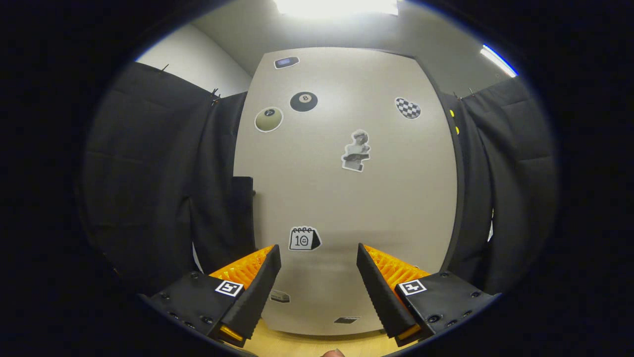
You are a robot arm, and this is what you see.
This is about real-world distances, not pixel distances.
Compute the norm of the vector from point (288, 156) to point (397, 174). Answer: 141mm
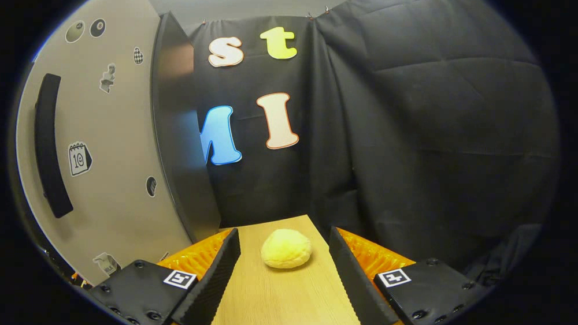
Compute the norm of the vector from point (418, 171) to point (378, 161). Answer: 187mm
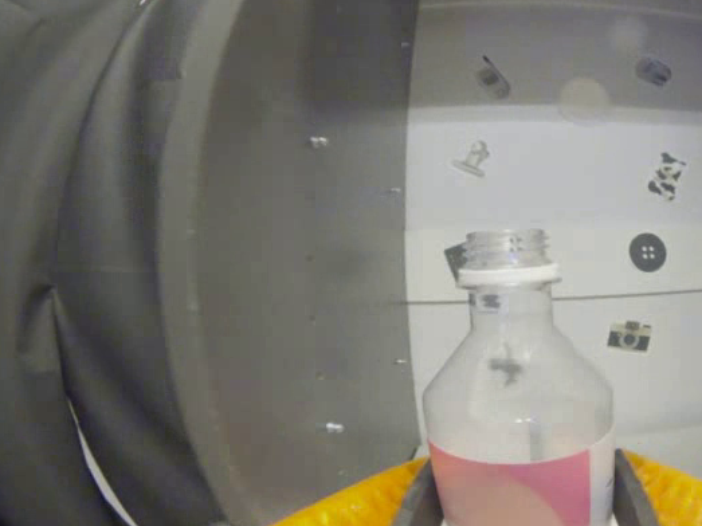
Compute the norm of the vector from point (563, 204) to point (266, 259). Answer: 324mm
